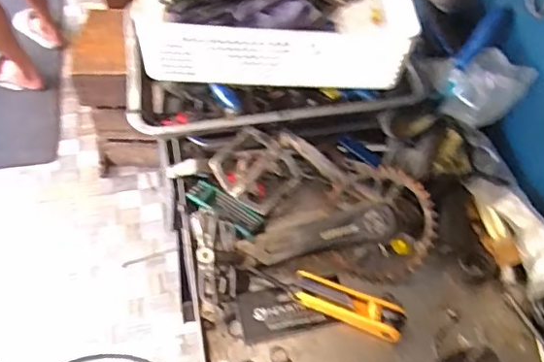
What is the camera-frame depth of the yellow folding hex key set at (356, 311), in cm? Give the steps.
Edges: (295, 286), (402, 326)
True size across the view ≈ 13.2 cm
Apparent size = √((402 − 295)² + (326 − 286)²) = 114 px
Focal length ≈ 540 px
Depth = focal length × true size ÷ apparent size = 540 × 13.2 ÷ 114 = 62.5 cm
